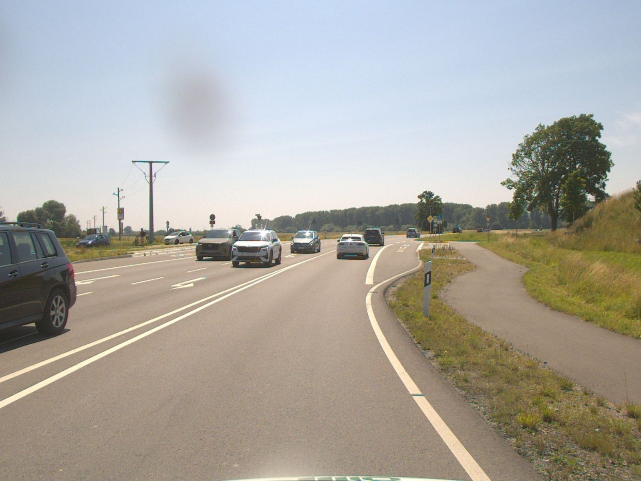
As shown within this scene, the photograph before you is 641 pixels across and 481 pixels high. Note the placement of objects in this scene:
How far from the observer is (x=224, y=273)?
25112 millimetres

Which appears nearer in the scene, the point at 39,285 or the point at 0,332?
the point at 0,332

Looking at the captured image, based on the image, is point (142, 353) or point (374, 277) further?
point (374, 277)

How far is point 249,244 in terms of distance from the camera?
98.8 feet

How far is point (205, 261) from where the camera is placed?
3399 centimetres

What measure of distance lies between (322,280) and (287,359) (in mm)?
13853

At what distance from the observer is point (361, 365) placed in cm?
786

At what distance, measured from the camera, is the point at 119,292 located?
17.1 m

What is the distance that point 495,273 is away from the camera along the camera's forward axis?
2924 centimetres

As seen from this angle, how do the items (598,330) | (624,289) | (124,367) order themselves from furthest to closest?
(624,289), (598,330), (124,367)

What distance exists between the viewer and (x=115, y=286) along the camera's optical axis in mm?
18994

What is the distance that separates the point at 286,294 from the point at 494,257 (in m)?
29.1

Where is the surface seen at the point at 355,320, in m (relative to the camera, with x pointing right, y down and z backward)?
(0.64, 1.41, -12.05)

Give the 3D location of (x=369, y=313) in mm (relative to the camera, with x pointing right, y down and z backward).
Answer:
(983, 1407, -13090)

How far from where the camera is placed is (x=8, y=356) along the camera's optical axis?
8184mm

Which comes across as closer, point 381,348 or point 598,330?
point 381,348

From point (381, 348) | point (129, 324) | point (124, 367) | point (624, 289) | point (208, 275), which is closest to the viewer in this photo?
point (124, 367)

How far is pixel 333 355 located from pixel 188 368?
1.92m

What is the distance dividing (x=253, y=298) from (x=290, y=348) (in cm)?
701

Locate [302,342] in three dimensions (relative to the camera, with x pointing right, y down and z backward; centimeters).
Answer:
(-26, 141, -939)

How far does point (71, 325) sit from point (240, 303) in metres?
4.88

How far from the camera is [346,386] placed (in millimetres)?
6762

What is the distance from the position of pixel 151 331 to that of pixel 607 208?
55355 millimetres
